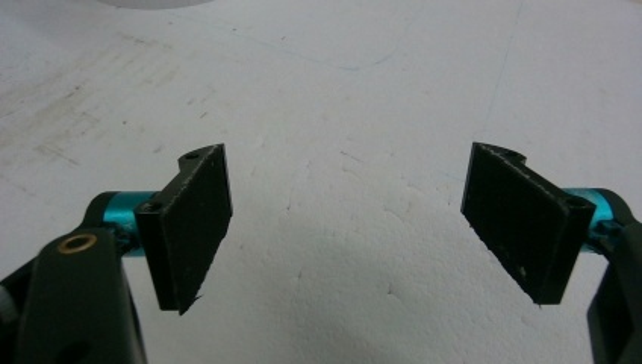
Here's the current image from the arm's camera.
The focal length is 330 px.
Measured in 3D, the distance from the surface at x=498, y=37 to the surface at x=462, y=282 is 0.195 meters.
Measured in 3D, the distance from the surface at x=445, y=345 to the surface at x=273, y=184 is 0.101 meters.
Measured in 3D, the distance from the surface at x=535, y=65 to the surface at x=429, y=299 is 0.185 meters.
